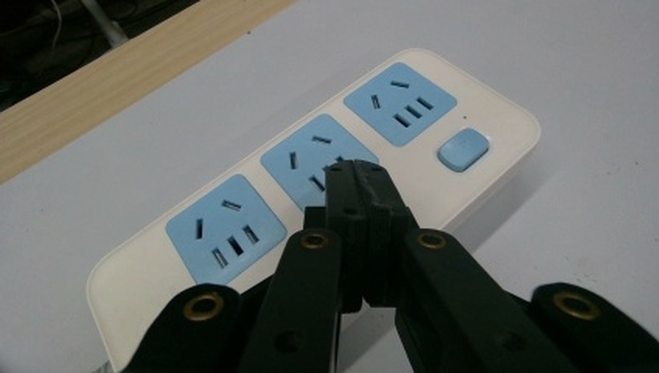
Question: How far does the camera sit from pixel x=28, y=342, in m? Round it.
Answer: ~0.14 metres

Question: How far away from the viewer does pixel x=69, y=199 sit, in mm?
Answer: ~170 millimetres

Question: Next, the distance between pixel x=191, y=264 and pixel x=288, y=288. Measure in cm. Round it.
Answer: ~7 centimetres

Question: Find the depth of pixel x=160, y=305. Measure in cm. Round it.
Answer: ~11 centimetres

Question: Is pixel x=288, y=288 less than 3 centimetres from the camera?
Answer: no

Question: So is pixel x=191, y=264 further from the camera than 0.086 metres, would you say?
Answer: yes

